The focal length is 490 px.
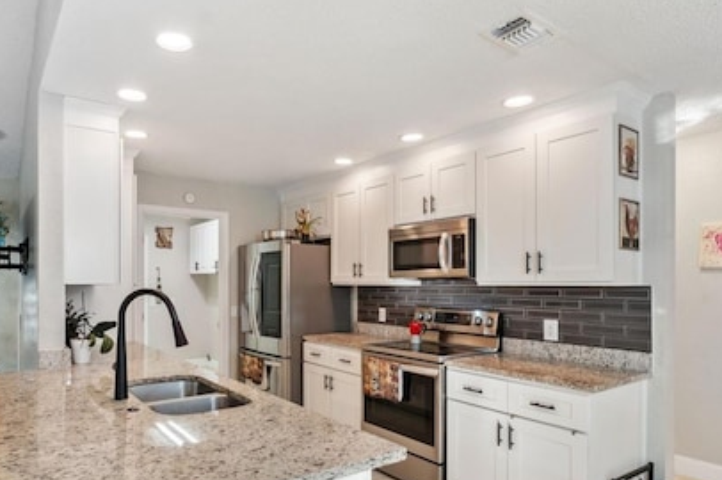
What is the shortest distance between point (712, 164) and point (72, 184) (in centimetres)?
405

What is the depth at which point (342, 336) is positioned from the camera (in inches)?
170

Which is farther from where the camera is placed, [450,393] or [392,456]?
[450,393]

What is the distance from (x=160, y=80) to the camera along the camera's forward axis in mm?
2436

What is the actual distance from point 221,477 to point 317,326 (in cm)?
336

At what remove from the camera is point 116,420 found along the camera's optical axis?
1499 mm

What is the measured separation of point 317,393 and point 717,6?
3314mm

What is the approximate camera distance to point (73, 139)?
2.59 metres

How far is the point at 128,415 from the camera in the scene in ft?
5.14

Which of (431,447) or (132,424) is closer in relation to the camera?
(132,424)

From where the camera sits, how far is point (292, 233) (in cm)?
468

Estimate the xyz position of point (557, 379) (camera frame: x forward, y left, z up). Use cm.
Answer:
(260, -99, -72)

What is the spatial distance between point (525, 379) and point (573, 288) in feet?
2.72

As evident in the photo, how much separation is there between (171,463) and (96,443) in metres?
0.31

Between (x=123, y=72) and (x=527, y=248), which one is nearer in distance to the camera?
(x=123, y=72)

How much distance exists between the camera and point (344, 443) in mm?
1337

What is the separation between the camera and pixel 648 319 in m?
2.87

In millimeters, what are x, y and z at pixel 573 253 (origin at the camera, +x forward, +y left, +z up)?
(2887, -1151, -90)

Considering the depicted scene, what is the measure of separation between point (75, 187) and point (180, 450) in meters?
1.92

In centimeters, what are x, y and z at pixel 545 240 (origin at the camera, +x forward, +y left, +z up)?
(301, -104, -2)

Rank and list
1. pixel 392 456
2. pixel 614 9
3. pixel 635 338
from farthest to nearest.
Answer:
pixel 635 338 > pixel 614 9 > pixel 392 456

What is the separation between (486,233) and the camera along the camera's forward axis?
330 cm

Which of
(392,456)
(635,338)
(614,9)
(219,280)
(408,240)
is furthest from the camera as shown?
(219,280)
